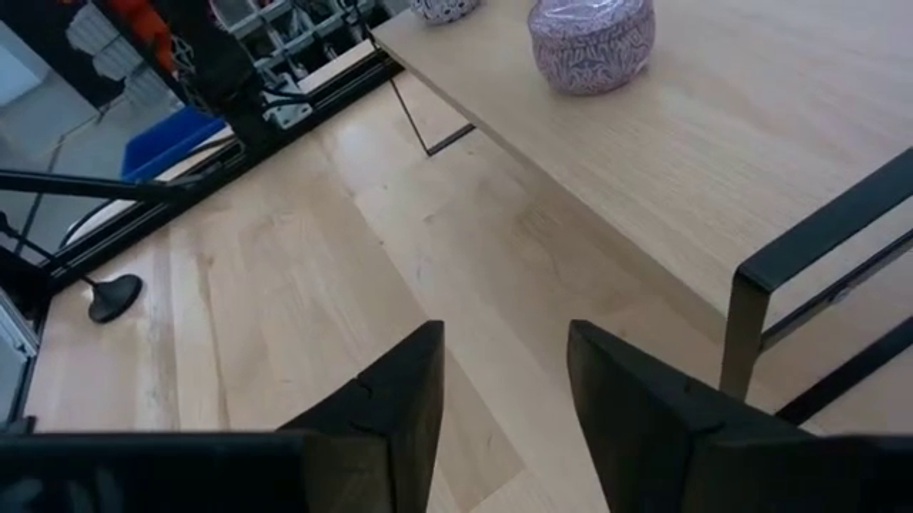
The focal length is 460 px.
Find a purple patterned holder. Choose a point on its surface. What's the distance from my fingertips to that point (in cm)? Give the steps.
Where the fingertips would meet: at (506, 338), depth ≈ 10.9 cm
Purple patterned holder: at (594, 34), depth ≈ 21.8 cm
Ahead = object depth - fingertip depth = 21.8 - 10.9 = 10.9 cm
Right of the fingertips ≈ 5.2 cm
Down from the fingertips ≈ -12.5 cm
Distance = √(ahead² + right² + down²) = √(10.9² + 5.2² + (-12.5)²) = 17.4 cm
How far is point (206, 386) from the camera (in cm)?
42.0
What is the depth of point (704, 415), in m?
0.062
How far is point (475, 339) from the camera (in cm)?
35.2
